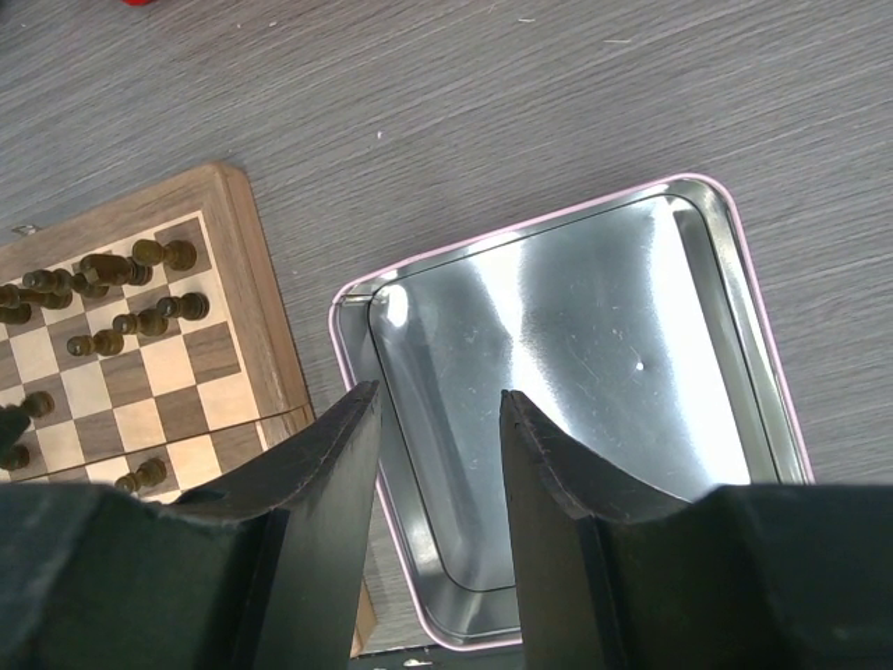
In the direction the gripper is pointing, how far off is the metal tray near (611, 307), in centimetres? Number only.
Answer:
10.7
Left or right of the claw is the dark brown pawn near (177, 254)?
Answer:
left
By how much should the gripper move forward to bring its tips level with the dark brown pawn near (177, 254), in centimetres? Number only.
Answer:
14.0
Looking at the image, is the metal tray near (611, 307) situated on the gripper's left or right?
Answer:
right
